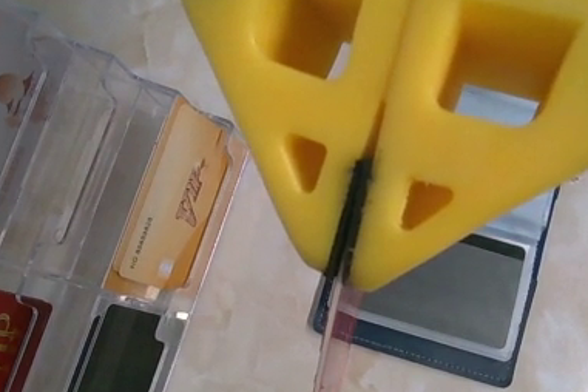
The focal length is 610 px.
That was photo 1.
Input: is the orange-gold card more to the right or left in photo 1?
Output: Left.
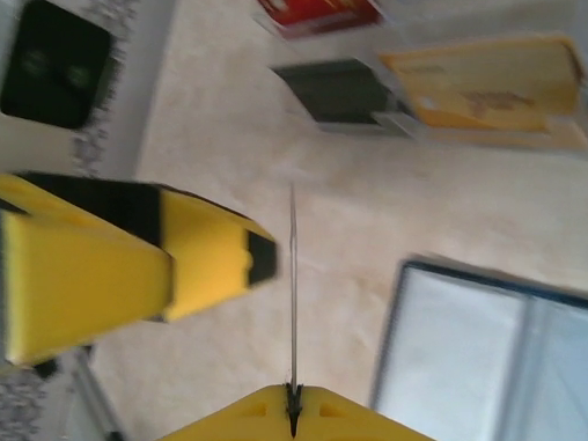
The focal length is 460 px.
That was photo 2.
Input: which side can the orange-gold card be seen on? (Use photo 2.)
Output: Right.
